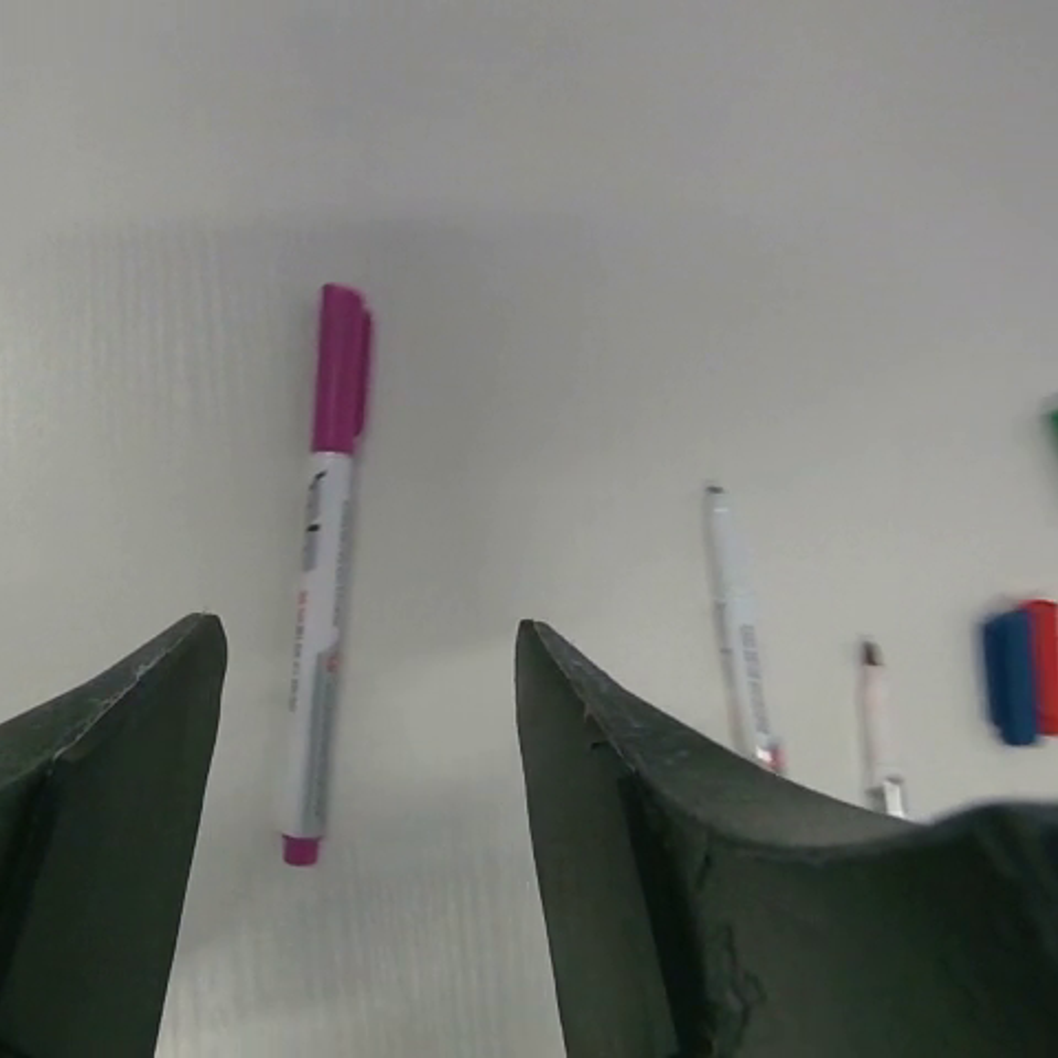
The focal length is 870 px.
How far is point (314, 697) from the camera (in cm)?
21.2
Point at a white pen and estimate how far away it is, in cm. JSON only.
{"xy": [754, 737], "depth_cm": 24.5}
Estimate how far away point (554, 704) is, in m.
0.109
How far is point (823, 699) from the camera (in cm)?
25.3
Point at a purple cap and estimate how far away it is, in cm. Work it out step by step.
Location: (344, 331)
Endpoints: (337, 450), (348, 287)
Size in the image = √((348 − 337)² + (450 − 287)²) = 163 px
Physical size ≈ 4.1 cm
Distance = focal length × physical size / size in the image = 870 × 4.1 / 163 = 21.9 cm
